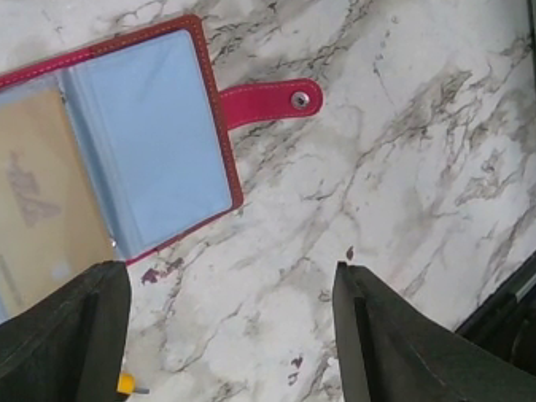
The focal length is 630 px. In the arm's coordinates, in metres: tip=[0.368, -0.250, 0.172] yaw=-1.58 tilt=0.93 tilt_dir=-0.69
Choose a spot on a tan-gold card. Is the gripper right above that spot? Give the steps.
Tan-gold card: pixel (10, 161)
Where the gripper would land: (20, 194)
Gap right in the image: about -0.003 m
Gap up in the image: about 0.014 m
Image right, in the arm's axes = (cos(yaw), sin(yaw)) = (cos(-1.58), sin(-1.58)) = (-0.009, -1.000)
Image up, in the arm's axes = (-sin(yaw), cos(yaw)) = (1.000, -0.009)
Move = gap right * image right + gap up * image up = -0.003 * (-0.009, -1.000) + 0.014 * (1.000, -0.009) = (0.014, 0.003) m
New position = tip + move = (0.368, -0.250) + (0.014, 0.003) = (0.382, -0.247) m
Length of the move = sqrt(0.014^2 + 0.003^2) = 0.014 m
Lined up (within 0.02 m)? 0.014 < 0.02, so yes
